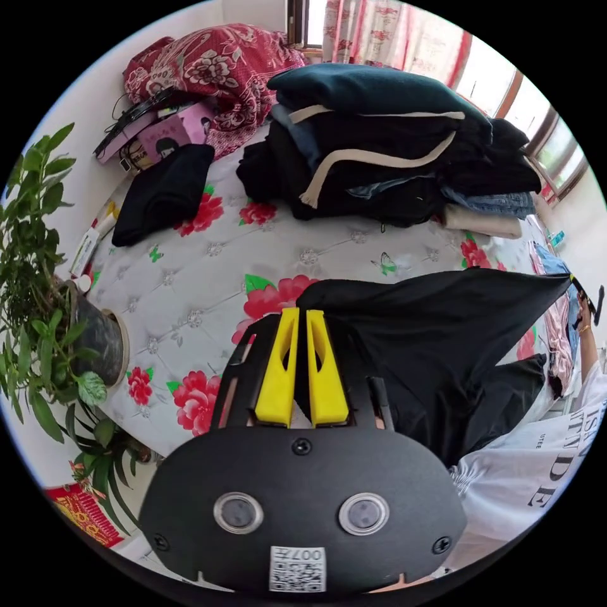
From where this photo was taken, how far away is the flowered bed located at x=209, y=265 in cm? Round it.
In camera coordinates, the flowered bed located at x=209, y=265 has a depth of 30 cm.
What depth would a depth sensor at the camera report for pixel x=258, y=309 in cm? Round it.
Seen from the camera, pixel x=258, y=309 lies at a depth of 28 cm.
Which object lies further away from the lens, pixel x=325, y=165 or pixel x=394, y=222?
When pixel x=325, y=165 and pixel x=394, y=222 are compared by camera distance, the farther is pixel x=394, y=222.
